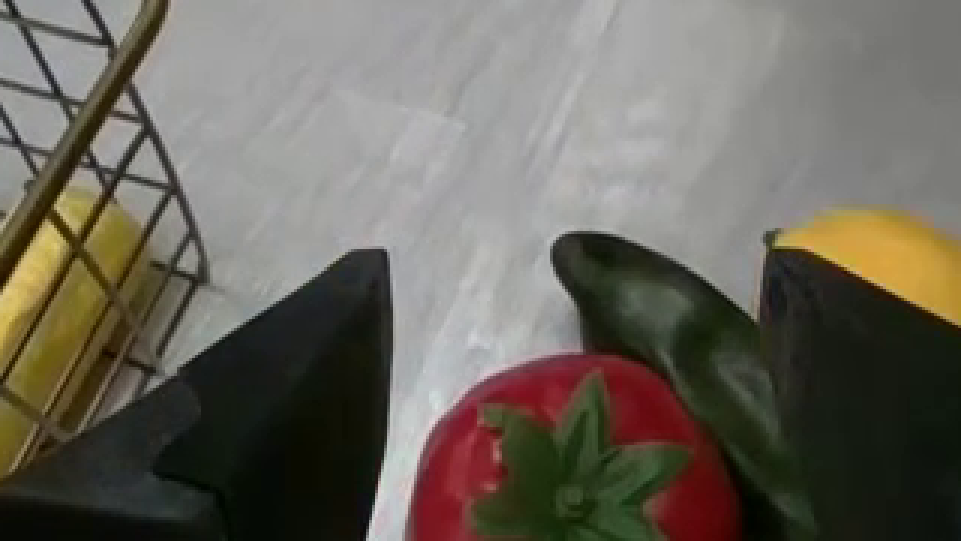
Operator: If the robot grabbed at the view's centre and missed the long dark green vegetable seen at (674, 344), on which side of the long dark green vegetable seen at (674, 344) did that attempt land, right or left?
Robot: left
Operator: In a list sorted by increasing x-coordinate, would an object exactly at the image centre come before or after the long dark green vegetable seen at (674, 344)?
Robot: before
